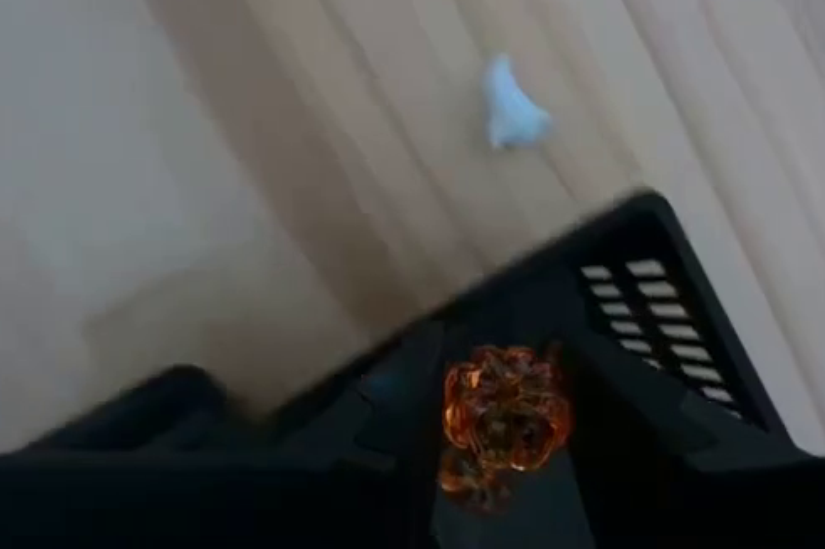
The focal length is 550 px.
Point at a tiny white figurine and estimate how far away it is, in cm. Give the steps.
Position in the image: (518, 126)
Edge pixels: (484, 79), (531, 145)
Span in the image = √((531 − 484)² + (145 − 79)²) = 81 px
Real span ≈ 2.7 cm
Distance = focal length × real span ÷ span in the image = 550 × 2.7 ÷ 81 = 18.3 cm
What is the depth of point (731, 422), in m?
0.065
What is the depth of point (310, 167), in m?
0.172
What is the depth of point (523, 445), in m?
0.092
